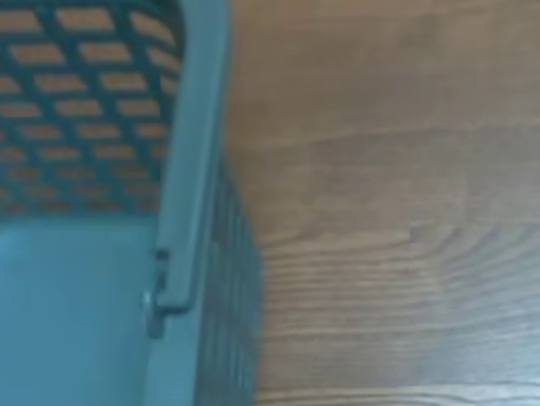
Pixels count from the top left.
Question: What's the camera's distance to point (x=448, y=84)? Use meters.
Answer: 0.542 meters

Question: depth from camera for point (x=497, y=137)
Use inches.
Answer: 20.2 inches

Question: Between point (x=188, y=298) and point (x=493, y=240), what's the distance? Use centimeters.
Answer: 32.8 centimeters

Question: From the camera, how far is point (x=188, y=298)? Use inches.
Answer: 8.5 inches

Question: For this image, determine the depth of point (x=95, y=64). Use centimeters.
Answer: 35.8 centimeters

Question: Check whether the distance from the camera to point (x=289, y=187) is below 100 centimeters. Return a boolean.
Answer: True

